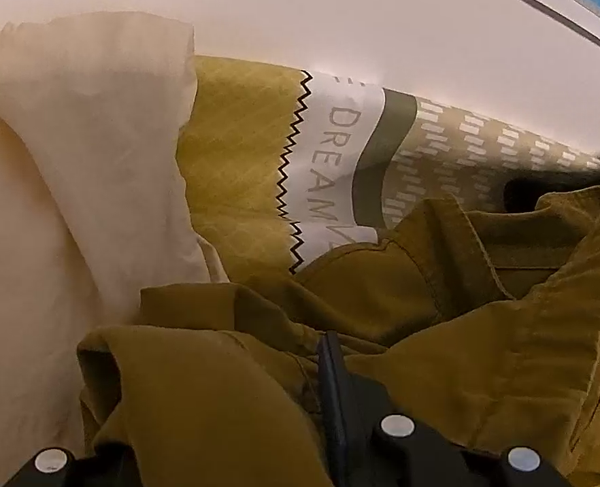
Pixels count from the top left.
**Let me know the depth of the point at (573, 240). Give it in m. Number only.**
0.213

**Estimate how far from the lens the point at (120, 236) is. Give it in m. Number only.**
0.116

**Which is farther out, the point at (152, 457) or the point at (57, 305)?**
point at (57, 305)

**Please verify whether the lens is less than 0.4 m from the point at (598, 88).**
yes

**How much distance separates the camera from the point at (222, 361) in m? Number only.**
0.085

